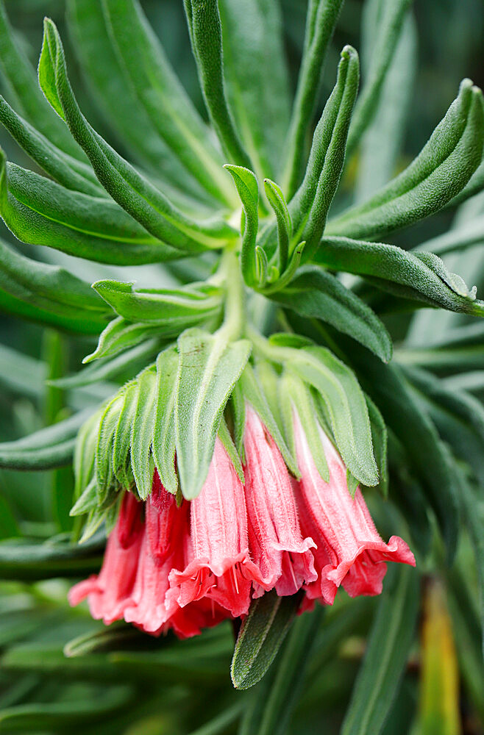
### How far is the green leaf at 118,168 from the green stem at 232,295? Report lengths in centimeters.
3.4 cm

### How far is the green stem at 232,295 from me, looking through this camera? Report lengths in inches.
7.8 in

